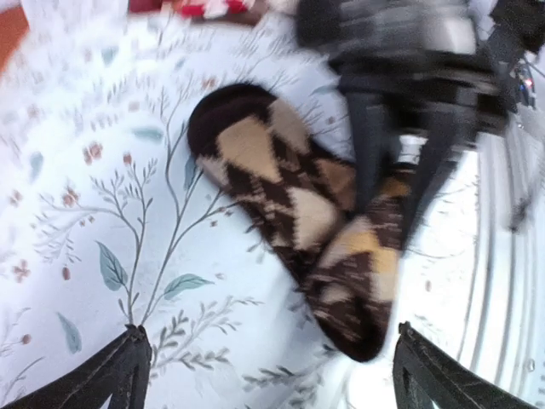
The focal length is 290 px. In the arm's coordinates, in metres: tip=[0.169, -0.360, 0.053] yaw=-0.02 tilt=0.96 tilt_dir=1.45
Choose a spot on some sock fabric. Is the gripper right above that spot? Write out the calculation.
Sock fabric: pixel (249, 140)
Going straight down, the gripper lands at: (258, 347)
Gap right in the picture ≈ -0.010 m
Gap up in the picture ≈ 0.106 m
Picture right, in the arm's axes = (cos(yaw), sin(yaw)) = (cos(-0.02), sin(-0.02)) = (1.000, -0.020)
Picture up, in the arm's axes = (-sin(yaw), cos(yaw)) = (0.020, 1.000)
Move = gap right * picture right + gap up * picture up = -0.010 * (1.000, -0.020) + 0.106 * (0.020, 1.000) = (-0.008, 0.106) m
New position = tip + move = (0.169, -0.360) + (-0.008, 0.106) = (0.161, -0.254) m
Length of the move = sqrt((-0.008)^2 + 0.106^2) = 0.106 m
Lined up (within 0.02 m)? 0.106 >= 0.02, so no
